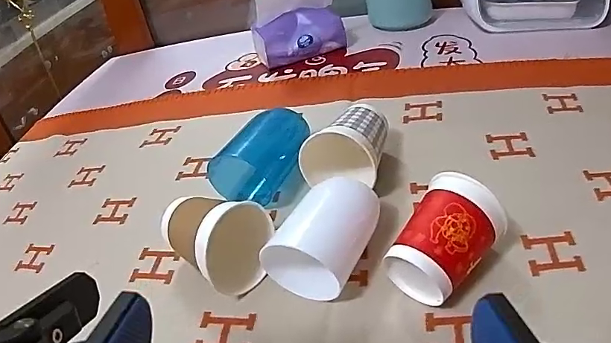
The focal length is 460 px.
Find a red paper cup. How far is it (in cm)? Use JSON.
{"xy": [448, 236], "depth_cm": 28.9}
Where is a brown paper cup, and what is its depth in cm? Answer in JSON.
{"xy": [216, 236], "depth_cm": 32.5}
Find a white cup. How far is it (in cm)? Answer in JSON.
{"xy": [320, 236], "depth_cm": 31.5}
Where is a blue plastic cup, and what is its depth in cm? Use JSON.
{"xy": [260, 154], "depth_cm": 41.4}
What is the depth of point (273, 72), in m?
0.688
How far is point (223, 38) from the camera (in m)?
0.881
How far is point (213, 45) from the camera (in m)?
0.858
